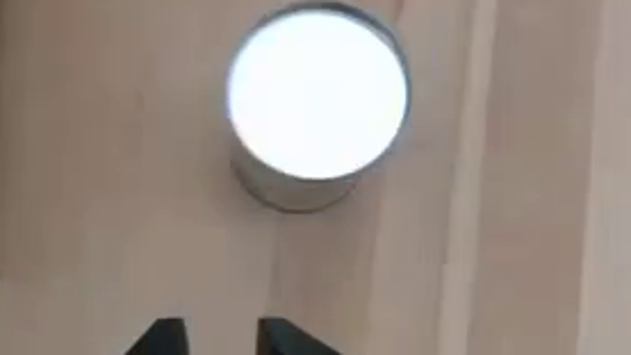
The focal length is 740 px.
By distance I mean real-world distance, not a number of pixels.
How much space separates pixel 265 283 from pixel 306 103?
4.54 inches

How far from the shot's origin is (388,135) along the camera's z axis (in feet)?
0.87

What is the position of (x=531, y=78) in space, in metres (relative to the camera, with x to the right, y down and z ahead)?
(0.097, -0.045, 0.374)

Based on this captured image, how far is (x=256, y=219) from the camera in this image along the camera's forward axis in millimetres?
354

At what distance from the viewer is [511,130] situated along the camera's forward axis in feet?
1.21

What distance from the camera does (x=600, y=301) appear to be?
35.8cm

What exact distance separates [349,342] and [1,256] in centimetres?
17.4

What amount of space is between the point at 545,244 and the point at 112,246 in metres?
0.20

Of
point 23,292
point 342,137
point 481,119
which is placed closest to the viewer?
point 342,137

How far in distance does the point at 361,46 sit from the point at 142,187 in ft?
0.46

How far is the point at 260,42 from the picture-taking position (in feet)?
0.87

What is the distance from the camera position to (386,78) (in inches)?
10.57

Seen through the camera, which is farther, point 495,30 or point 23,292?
point 495,30

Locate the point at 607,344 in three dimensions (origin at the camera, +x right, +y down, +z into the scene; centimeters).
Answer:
(12.6, 7.5, 35.5)

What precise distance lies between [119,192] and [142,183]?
1.2 centimetres

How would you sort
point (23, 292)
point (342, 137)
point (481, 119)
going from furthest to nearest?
point (481, 119), point (23, 292), point (342, 137)

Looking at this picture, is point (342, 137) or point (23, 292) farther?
point (23, 292)

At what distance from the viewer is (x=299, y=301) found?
0.35 metres

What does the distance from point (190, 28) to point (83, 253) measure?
0.12 meters

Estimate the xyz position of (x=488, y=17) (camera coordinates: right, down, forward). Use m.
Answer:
(0.078, -0.075, 0.378)

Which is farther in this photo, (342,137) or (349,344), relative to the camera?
(349,344)

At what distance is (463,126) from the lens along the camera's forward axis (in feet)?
1.21

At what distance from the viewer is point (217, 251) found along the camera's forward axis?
35.0 centimetres
